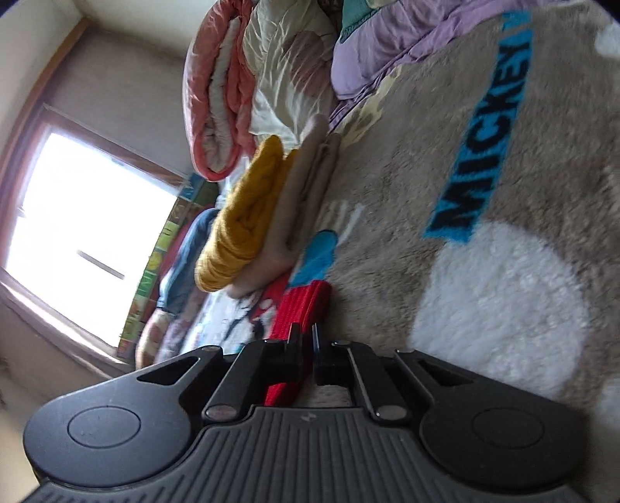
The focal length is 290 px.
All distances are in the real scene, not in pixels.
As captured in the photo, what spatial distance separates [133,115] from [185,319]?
1.40 metres

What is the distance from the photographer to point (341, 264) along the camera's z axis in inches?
7.39

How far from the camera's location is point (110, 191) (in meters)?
1.65

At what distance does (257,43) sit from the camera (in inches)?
20.99

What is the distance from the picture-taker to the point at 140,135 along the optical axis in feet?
5.08

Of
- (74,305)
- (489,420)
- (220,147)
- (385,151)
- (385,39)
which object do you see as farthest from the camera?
(74,305)

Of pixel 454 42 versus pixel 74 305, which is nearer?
pixel 454 42

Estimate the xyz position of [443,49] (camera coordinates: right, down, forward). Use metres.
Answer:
(0.128, -0.198, 0.193)

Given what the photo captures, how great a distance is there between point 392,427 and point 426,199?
0.12m

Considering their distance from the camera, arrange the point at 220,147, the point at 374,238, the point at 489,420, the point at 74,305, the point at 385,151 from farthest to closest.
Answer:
the point at 74,305 > the point at 220,147 > the point at 385,151 > the point at 374,238 > the point at 489,420

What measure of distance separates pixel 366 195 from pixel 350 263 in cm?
5.8

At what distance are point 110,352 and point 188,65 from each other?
1927 mm

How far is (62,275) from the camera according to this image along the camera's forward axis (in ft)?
5.22

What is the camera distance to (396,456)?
0.04 metres

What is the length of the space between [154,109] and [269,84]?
151.8 centimetres

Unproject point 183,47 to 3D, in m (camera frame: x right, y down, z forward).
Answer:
(-0.785, -1.357, 1.342)

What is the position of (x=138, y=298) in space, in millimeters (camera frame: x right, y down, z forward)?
(-1107, 250, 1668)

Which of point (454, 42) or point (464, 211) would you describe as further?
point (454, 42)

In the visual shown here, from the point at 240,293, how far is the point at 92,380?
2.09 m

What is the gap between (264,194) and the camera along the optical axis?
325 mm

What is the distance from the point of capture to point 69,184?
5.032ft

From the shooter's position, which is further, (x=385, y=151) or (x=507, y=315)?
(x=385, y=151)

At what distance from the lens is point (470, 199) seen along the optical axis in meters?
0.11
